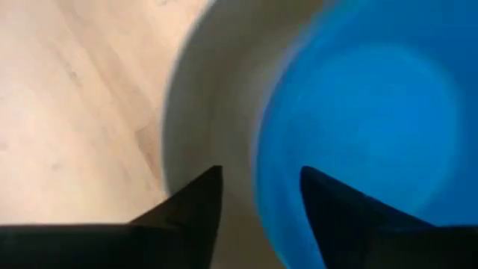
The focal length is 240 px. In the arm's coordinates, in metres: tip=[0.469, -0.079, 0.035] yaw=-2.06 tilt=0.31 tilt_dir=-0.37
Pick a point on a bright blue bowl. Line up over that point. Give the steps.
Bright blue bowl: pixel (370, 116)
Spot straight below the gripper: (261, 169)
Offset right in the image ≈ 0.064 m
Offset up in the image ≈ 0.029 m
Image right, in the arm's axes = (cos(yaw), sin(yaw)) = (cos(-2.06), sin(-2.06)) = (-0.470, -0.883)
Image up, in the arm's axes = (-sin(yaw), cos(yaw)) = (0.883, -0.470)
Move = offset right · image right + offset up · image up = 0.064 · (-0.470, -0.883) + 0.029 · (0.883, -0.470) = (-0.004, -0.070) m
Target = tip + move = (0.469, -0.079) + (-0.004, -0.070) = (0.465, -0.149) m
Distance to move = √((-0.004)² + (-0.070)²) = 0.070 m
Lined up already (within 0.02 m)? 0.070 ≥ 0.02, so no
